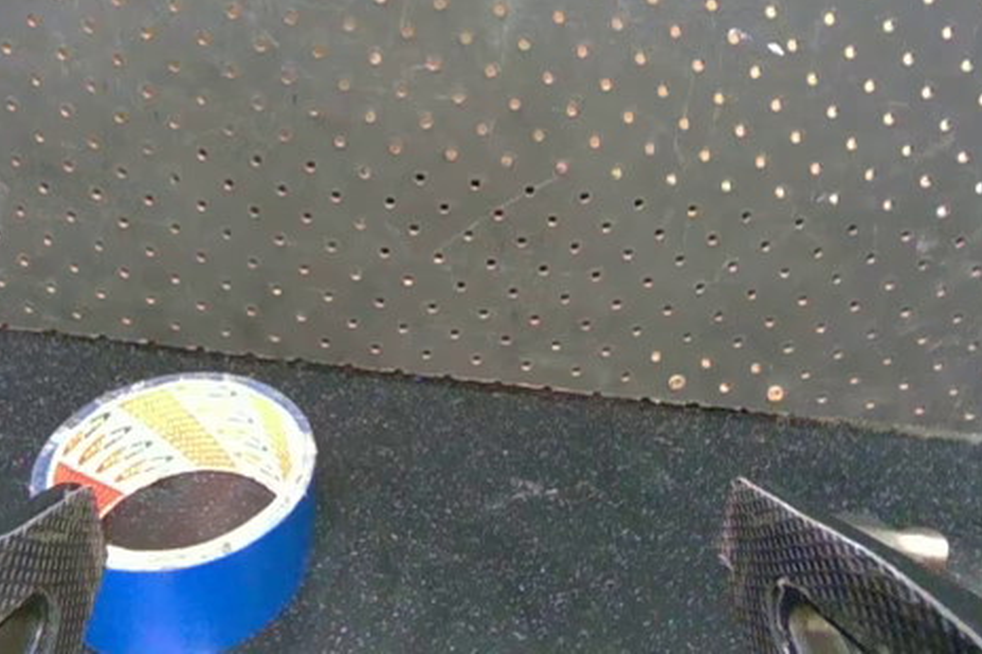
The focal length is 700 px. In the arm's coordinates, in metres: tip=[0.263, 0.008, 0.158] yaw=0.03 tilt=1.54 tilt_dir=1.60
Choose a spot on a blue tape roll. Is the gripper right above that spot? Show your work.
Blue tape roll: pixel (180, 496)
Where the gripper would land: below the image
Offset right in the image ≈ -0.082 m
Offset up in the image ≈ 0.127 m
Image right, in the arm's axes = (cos(yaw), sin(yaw)) = (cos(0.03), sin(0.03)) = (1.000, 0.030)
Image up, in the arm's axes = (-sin(yaw), cos(yaw)) = (-0.030, 1.000)
Move = offset right × image right + offset up × image up = -0.082 × (1.000, 0.030) + 0.127 × (-0.030, 1.000) = (-0.086, 0.125) m
Target = tip + move = (0.263, 0.008) + (-0.086, 0.125) = (0.177, 0.133) m
Distance to move = √((-0.086)² + 0.125²) = 0.152 m
Lined up (within 0.02 m)? 0.152 ≥ 0.02, so no
